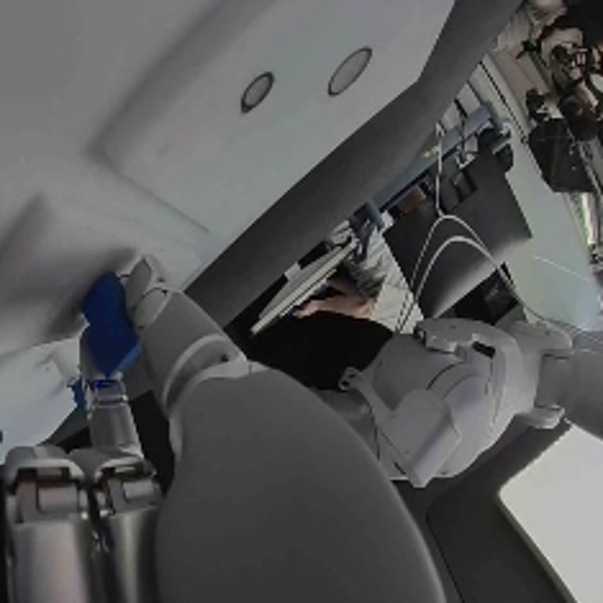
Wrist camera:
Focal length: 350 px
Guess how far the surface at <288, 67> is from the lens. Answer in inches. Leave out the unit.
3.9
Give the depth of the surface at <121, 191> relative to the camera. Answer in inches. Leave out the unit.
3.7
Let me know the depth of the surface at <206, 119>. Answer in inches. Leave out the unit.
3.5
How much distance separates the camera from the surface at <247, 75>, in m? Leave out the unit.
0.088
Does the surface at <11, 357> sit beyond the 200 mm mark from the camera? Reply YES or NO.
NO
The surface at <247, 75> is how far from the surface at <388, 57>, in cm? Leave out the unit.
9.2
